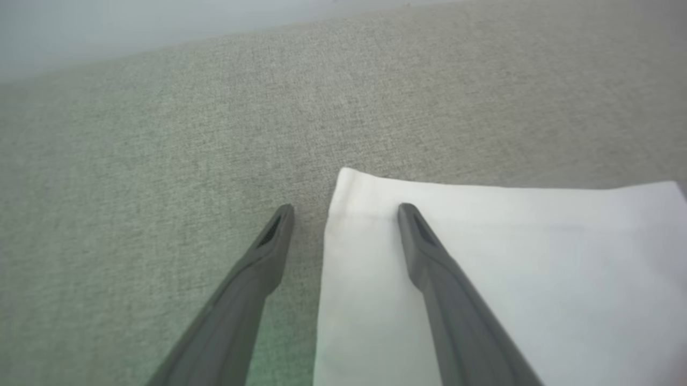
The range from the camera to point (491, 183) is 110 millimeters.
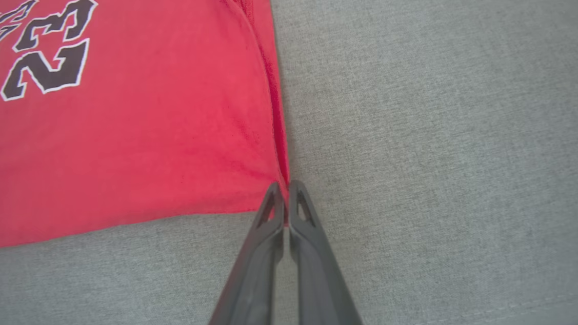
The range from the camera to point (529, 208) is 123 millimeters.
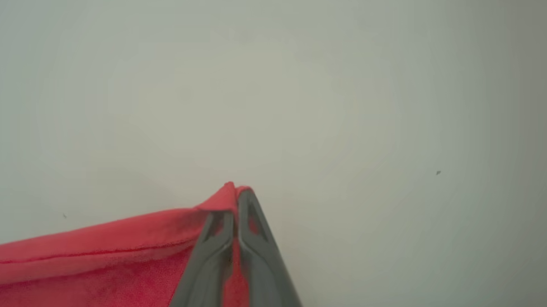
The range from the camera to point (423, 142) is 345 millimeters.
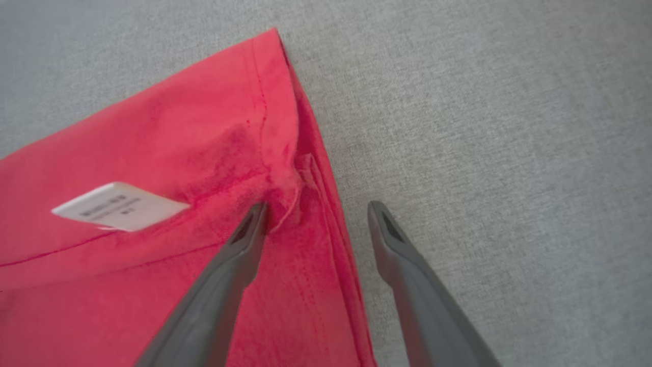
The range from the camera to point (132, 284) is 126 millimeters.
